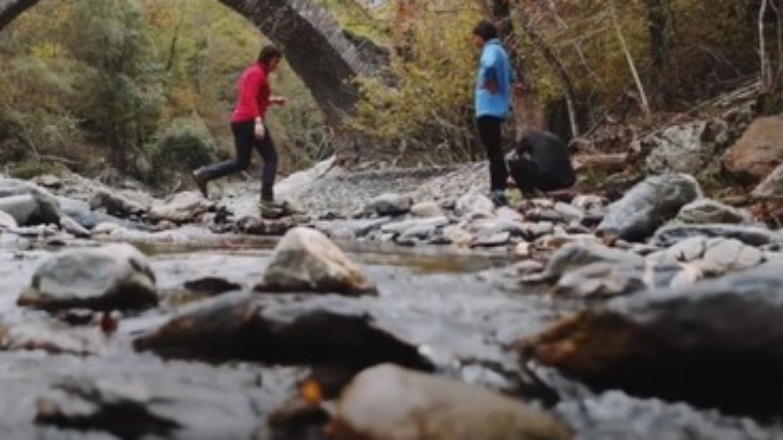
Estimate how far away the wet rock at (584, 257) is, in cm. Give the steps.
Endpoints: (542, 273), (640, 256)
True size ≈ 36.7 cm
Size in pixels = √((640 − 542)² + (273 − 256)²) = 99 px
Focal length ≈ 830 px
Distance from the camera = focal length × true size ÷ size in pixels = 830 × 36.7 ÷ 99 = 307.7 cm
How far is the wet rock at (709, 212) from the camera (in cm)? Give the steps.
Endpoints: (675, 215), (751, 216)
True size ≈ 37.7 cm
Size in pixels = √((751 − 675)² + (216 − 215)²) = 76 px
Distance from the camera = focal length × true size ÷ size in pixels = 830 × 37.7 ÷ 76 = 411.7 cm
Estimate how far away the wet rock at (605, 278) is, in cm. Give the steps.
Endpoints: (554, 286), (646, 286)
True size ≈ 30.0 cm
Size in pixels = 646 − 554 = 92 px
Distance from the camera = focal length × true size ÷ size in pixels = 830 × 30.0 ÷ 92 = 270.7 cm
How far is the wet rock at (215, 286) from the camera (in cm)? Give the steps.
Endpoints: (183, 288), (239, 283)
True size ≈ 20.9 cm
Size in pixels = √((239 − 183)² + (288 − 283)²) = 56 px
Distance from the camera = focal length × true size ÷ size in pixels = 830 × 20.9 ÷ 56 = 309.8 cm
